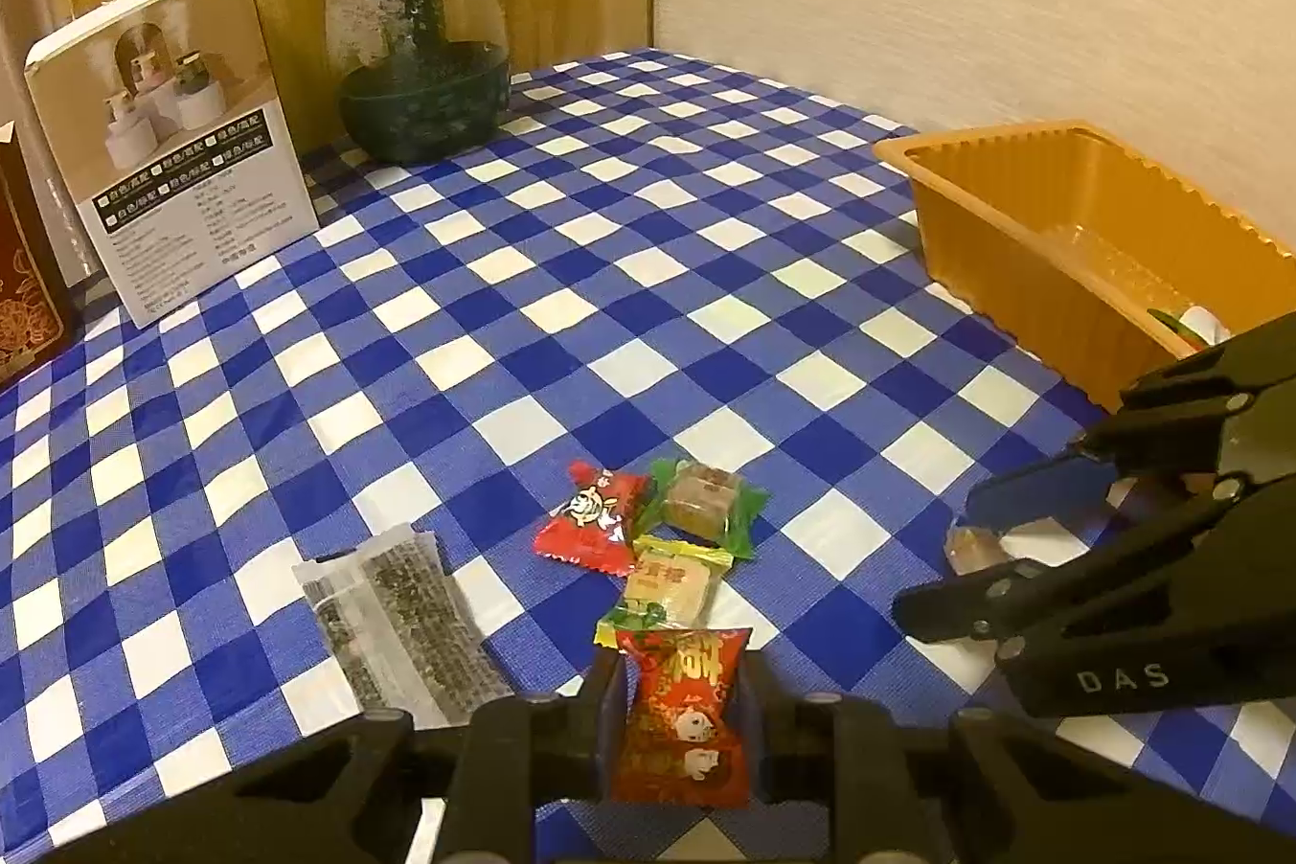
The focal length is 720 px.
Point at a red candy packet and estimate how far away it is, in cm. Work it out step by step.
Position in the image: (588, 528)
Endpoints: (581, 564), (602, 469)
Size in the image = sqrt((602 - 581)**2 + (564 - 469)**2) = 97 px
True size ~ 3.1 cm
Distance = focal length * true size / size in the image = 720 * 3.1 / 97 = 23.0 cm
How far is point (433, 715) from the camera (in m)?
0.18
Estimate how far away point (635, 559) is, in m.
0.22
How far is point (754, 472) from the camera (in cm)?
25.5
